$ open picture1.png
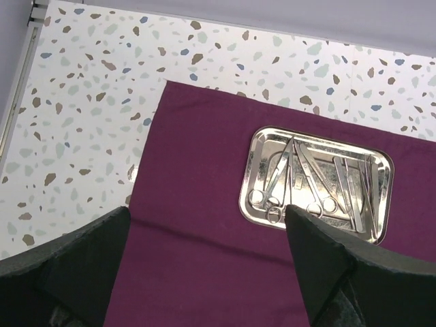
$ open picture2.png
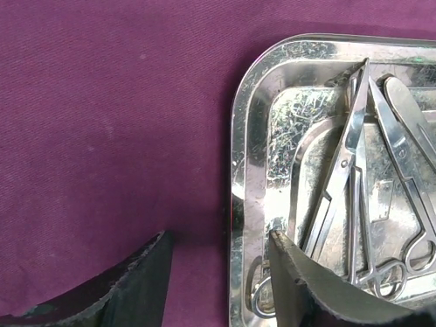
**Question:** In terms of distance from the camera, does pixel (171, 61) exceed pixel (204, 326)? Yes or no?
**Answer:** No

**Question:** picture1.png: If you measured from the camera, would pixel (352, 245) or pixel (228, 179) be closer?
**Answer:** pixel (352, 245)

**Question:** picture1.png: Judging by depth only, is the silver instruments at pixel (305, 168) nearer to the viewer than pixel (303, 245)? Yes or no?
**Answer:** No

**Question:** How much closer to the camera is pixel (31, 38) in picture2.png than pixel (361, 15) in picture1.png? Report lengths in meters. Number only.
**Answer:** 0.321

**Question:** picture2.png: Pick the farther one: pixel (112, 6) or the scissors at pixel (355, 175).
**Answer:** scissors at pixel (355, 175)

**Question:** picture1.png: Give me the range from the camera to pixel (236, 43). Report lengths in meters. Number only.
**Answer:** 0.483

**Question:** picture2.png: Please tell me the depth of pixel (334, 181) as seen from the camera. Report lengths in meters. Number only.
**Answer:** 0.163

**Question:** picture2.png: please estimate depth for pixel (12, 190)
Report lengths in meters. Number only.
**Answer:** 0.126

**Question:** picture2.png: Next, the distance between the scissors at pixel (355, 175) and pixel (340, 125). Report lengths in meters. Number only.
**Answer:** 0.027

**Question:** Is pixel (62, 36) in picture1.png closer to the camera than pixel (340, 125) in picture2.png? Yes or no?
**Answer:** No

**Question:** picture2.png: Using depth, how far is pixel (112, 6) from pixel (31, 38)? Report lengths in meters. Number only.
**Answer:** 0.028

